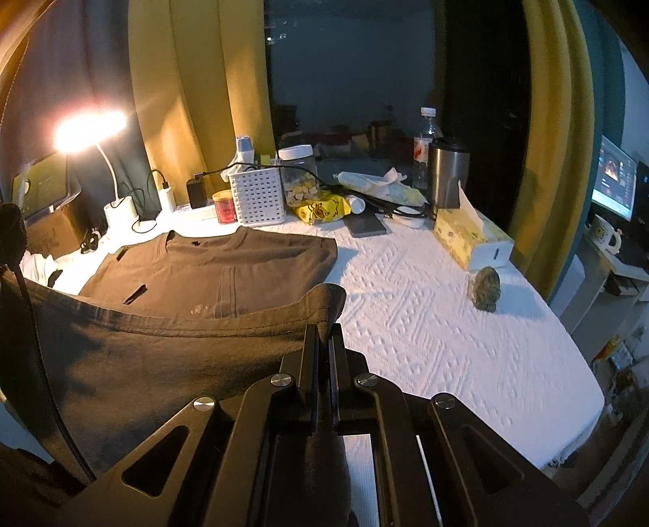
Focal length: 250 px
Checking: how far is point (252,100) from the white table seen at (426,324) in centimetres? Just the number. -> 47.7
What is the direct line distance between point (194,183) and point (423,176) in centimetres? Just the number. -> 50.9
Identify the one closer to the camera: the white table seen at (426,324) or point (232,279). -> white table seen at (426,324)
Say which is more distant from the camera: point (213,186) or point (255,148). -> point (213,186)
What's the distance to point (252,100) from the camera position in centimetres? Just the number. -> 39.4
Please compute the straight-line distance between point (232,279) and point (255,148). Use centimetres. Just the number. -> 29.0
Which sits closer to the camera, point (194,183) or point (423,79), in this frame? -> point (194,183)
